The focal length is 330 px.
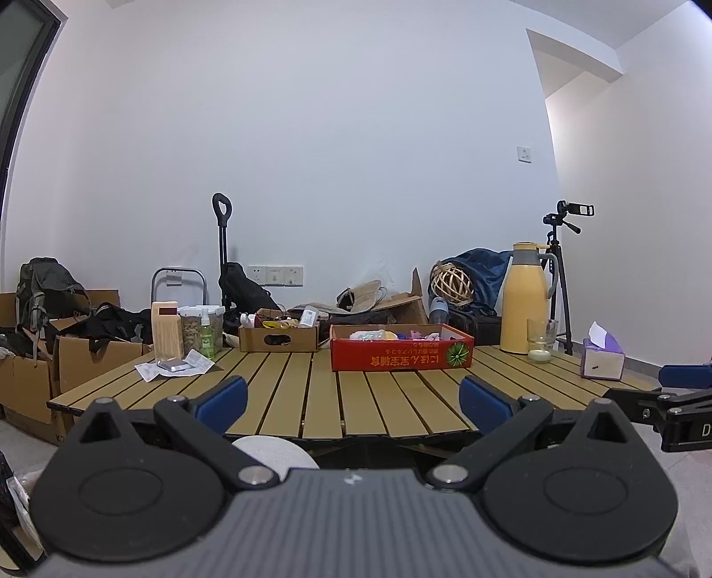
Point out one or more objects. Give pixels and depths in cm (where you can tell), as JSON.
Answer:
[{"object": "red cardboard box", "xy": [401, 356], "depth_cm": 71.5}, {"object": "slatted wooden table", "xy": [312, 391], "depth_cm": 58.5}, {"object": "tripod", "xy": [563, 276]}, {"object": "yellow thermos", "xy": [525, 298], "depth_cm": 81.8}, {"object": "brown cardboard box", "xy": [279, 338], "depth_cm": 88.0}, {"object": "purple tissue box", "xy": [603, 360], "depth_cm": 54.9}]

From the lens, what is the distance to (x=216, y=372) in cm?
66.8

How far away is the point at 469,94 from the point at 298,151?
97.7cm

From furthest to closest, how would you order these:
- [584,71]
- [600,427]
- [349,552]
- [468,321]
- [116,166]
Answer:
[584,71], [116,166], [468,321], [600,427], [349,552]

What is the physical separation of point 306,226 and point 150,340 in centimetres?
83.1

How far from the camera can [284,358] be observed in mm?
824

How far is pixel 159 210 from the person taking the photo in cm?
139.1

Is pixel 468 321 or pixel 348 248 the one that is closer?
pixel 468 321

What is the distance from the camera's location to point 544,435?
0.265ft

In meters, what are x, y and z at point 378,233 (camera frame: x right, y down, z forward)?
(0.109, -0.290, 1.494)

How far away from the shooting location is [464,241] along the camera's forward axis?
1526mm

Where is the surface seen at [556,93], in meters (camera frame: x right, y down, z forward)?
(2.047, -2.066, 2.432)

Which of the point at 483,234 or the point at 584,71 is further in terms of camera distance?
the point at 584,71

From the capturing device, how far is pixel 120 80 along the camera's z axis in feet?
4.207

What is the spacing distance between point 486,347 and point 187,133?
1636mm

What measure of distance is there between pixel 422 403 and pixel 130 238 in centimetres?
158.2

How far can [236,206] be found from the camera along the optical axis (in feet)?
4.704

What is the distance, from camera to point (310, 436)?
412mm
